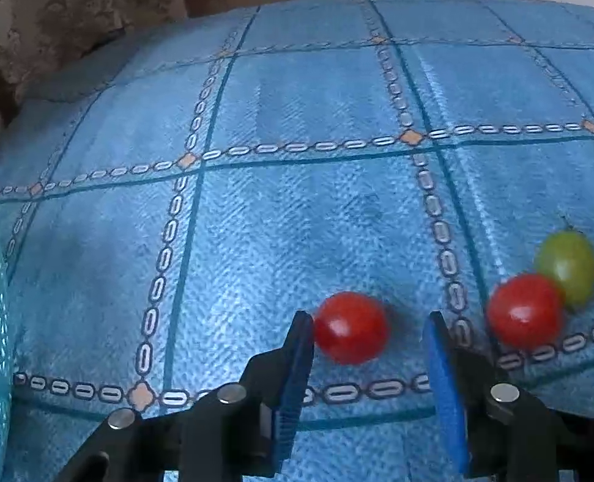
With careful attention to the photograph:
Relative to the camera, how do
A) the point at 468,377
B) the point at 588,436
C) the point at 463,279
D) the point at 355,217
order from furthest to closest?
the point at 355,217
the point at 463,279
the point at 468,377
the point at 588,436

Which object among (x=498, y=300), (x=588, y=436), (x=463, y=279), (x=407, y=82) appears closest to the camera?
(x=588, y=436)

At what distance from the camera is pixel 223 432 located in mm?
68

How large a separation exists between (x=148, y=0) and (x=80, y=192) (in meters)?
0.535

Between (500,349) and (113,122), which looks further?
(113,122)

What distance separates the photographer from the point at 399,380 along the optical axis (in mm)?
123

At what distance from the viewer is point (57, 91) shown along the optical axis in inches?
12.09

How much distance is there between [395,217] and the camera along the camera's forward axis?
16.6 centimetres

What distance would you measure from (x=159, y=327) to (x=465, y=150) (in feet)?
0.566

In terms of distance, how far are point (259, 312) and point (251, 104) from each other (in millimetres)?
140

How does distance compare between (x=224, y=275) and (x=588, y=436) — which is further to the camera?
(x=224, y=275)

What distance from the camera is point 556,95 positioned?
201 mm

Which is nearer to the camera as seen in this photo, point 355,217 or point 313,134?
point 355,217

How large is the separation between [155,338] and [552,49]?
35.9cm

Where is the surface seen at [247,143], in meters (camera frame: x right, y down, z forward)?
(-0.029, -0.054, 0.206)

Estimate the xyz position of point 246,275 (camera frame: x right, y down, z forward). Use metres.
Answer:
(-0.021, 0.014, 0.157)

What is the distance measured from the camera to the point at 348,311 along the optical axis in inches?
4.67

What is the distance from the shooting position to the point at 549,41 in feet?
0.828

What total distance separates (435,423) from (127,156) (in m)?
0.220

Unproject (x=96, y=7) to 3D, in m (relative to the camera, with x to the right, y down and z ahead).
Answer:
(-0.301, -0.316, 0.400)

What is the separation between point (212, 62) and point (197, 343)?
0.225 m

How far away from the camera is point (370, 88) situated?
22.5 cm

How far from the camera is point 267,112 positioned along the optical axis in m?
0.221
